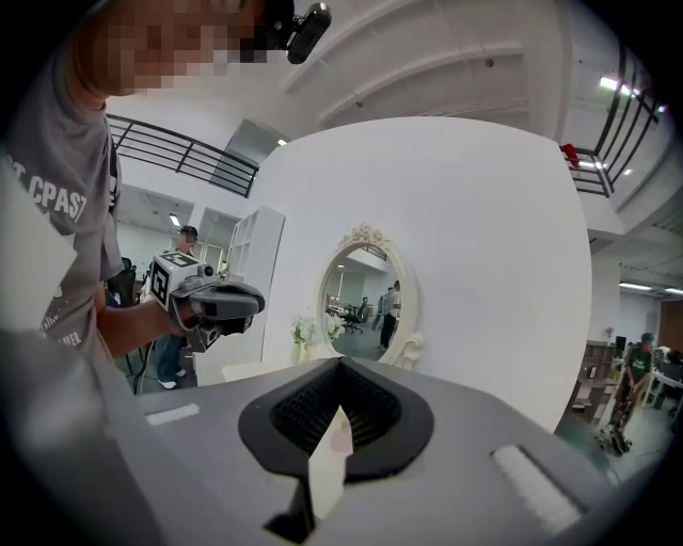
depth order the surface at (225, 358) vs the surface at (310, 304) - farther: surface at (225, 358)
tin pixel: no tin in view
white wall position in the image: (479, 245)
the surface at (218, 195) vs the surface at (258, 141) farther: surface at (258, 141)
